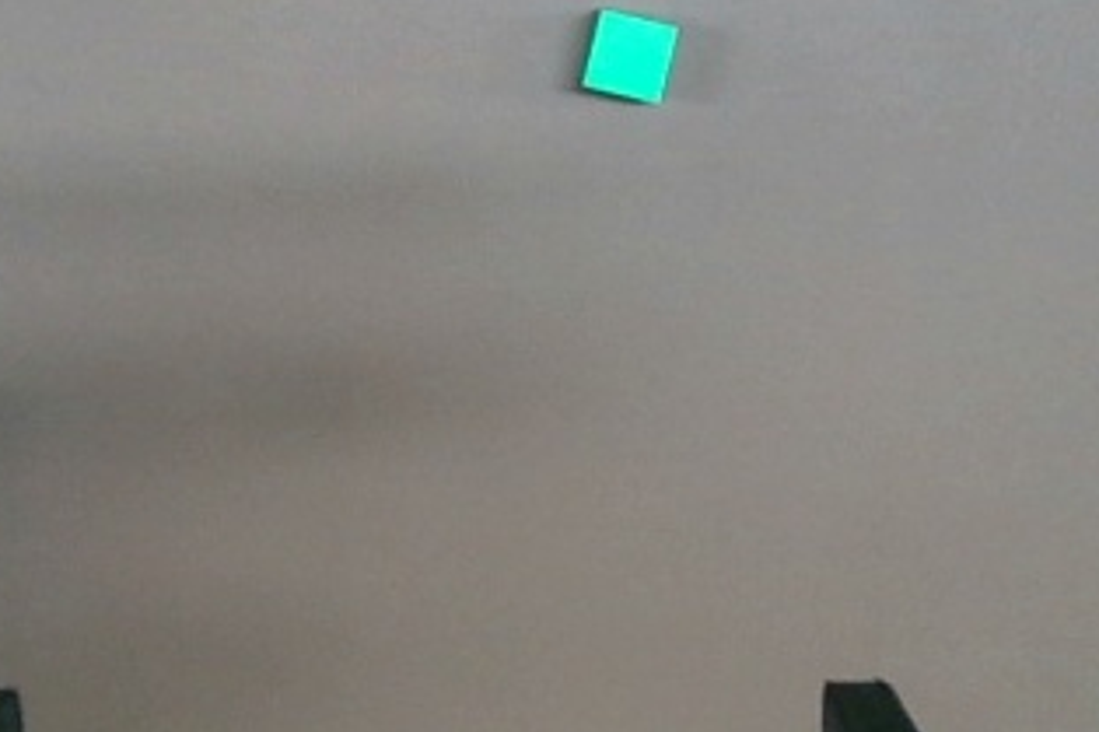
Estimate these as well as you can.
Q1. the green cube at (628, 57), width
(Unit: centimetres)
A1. 3.9

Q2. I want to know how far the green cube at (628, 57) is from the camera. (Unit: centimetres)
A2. 60.6

